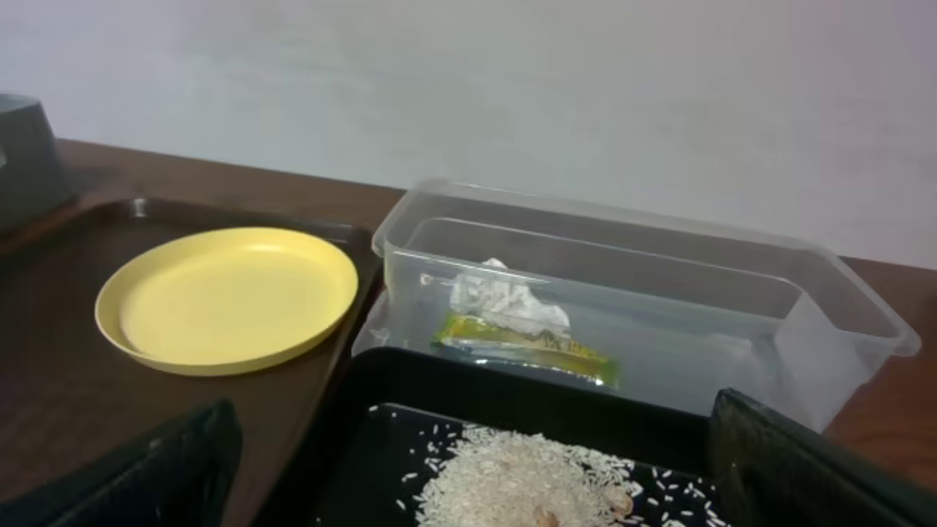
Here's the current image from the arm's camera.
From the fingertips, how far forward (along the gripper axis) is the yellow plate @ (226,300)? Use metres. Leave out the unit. 0.255
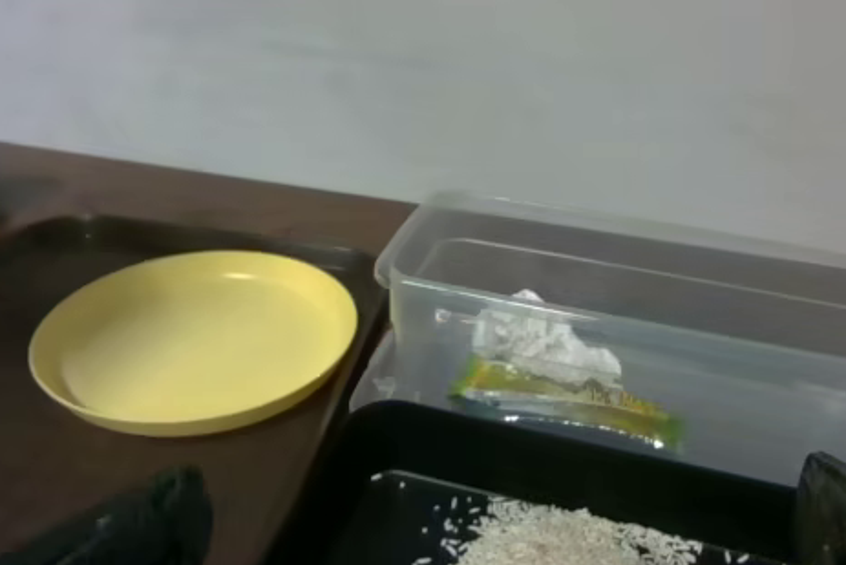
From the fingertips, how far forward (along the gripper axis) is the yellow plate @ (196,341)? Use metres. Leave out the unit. 0.258
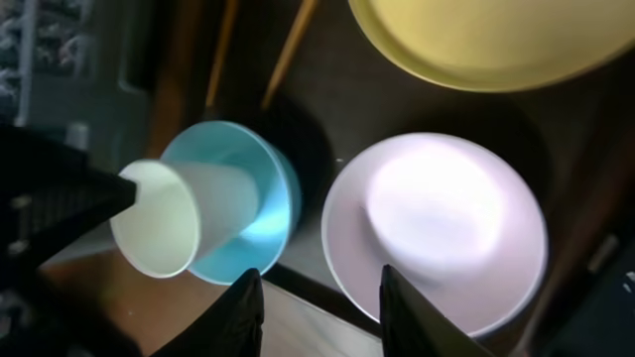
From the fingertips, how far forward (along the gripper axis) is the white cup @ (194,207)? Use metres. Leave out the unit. 0.091
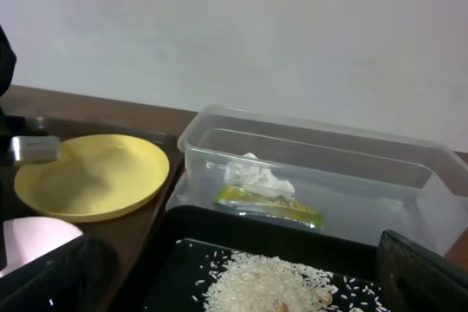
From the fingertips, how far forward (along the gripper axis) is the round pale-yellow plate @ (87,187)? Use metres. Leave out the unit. 0.237
